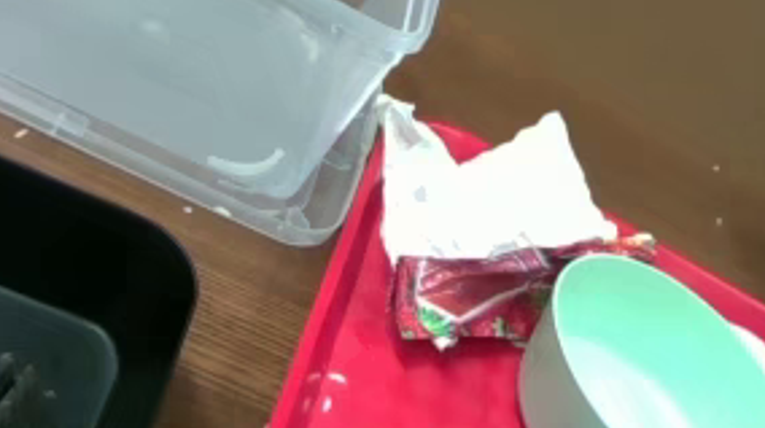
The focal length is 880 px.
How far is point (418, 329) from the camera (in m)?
0.339
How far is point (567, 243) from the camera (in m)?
0.382
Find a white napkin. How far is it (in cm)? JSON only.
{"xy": [491, 205], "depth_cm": 39.9}
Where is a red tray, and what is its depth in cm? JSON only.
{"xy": [391, 402], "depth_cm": 32.2}
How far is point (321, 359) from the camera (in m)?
0.316
